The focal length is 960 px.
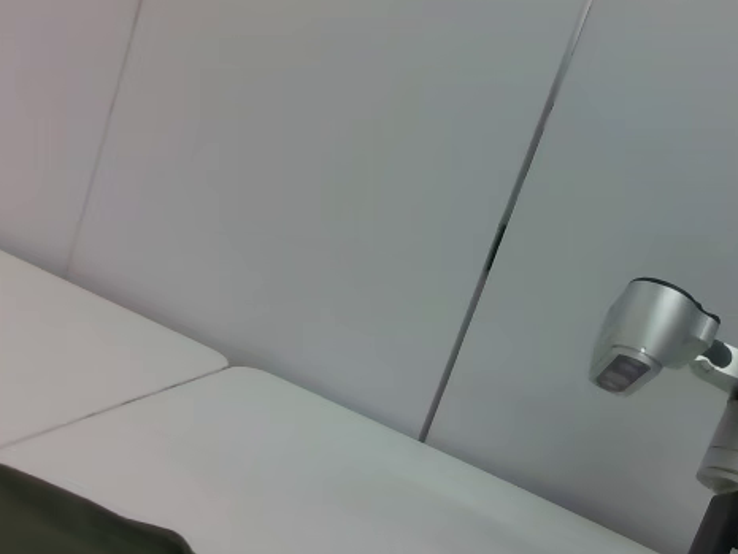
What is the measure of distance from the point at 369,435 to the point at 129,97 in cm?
37.3

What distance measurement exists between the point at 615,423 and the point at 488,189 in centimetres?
21.9

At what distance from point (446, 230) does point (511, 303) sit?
0.082 m

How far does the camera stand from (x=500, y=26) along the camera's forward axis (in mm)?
780

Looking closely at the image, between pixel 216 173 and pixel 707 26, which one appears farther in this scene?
pixel 216 173

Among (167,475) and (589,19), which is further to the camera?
(589,19)

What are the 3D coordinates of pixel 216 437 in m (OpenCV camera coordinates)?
(-0.109, 0.115, 0.694)

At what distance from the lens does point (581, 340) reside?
785 mm

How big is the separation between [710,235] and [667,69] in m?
0.133

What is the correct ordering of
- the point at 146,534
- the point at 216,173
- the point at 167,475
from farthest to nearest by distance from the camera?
the point at 216,173 > the point at 167,475 > the point at 146,534

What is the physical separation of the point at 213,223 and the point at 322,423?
0.213m

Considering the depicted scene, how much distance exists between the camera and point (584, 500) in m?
0.797

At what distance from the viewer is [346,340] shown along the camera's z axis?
84.7cm

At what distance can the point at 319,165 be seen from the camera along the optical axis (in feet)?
2.749

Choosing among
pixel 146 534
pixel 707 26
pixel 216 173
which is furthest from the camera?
pixel 216 173

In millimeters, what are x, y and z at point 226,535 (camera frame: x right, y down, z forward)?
(-83, 151, 566)

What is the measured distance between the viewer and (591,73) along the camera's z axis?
0.762 m

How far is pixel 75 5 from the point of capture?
891 millimetres

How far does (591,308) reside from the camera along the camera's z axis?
2.559 feet

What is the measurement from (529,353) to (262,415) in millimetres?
225

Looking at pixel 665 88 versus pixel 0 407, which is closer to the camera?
pixel 0 407

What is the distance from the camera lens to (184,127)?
2.865 feet

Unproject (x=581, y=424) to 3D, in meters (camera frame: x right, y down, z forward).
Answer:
(0.176, 0.122, 0.792)
